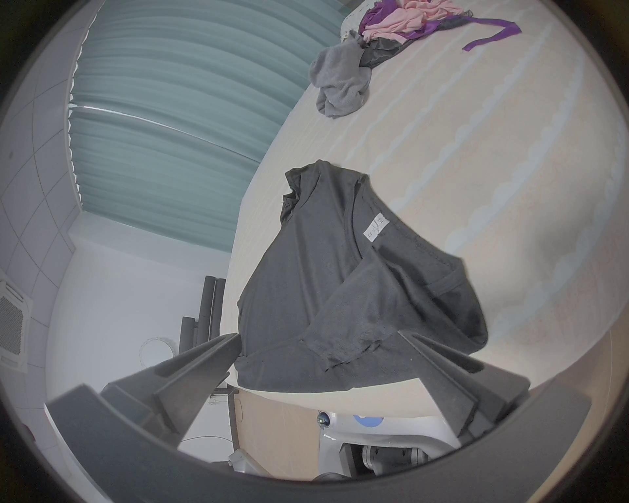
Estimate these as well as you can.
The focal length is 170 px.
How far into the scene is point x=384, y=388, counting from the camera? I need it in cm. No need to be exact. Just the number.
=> 13
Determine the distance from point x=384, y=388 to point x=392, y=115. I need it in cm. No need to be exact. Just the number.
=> 36
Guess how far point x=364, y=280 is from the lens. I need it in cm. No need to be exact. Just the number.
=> 17
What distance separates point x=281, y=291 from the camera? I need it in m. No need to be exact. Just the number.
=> 0.35
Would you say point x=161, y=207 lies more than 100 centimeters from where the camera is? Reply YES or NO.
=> YES
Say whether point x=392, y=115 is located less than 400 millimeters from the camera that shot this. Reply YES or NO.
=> YES
